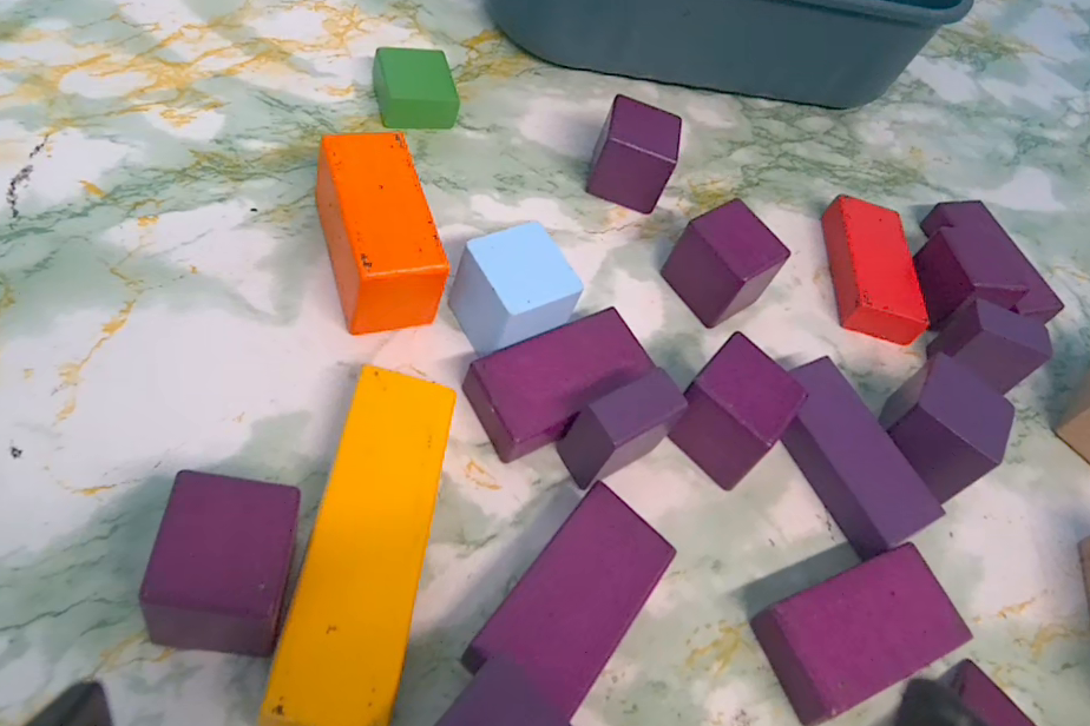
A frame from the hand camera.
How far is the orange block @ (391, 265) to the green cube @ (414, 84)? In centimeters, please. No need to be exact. 11 cm.
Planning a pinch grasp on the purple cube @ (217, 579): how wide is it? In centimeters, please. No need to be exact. 3 cm.
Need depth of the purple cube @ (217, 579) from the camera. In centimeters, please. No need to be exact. 18 cm.
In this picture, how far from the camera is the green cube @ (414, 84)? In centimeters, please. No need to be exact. 32 cm.
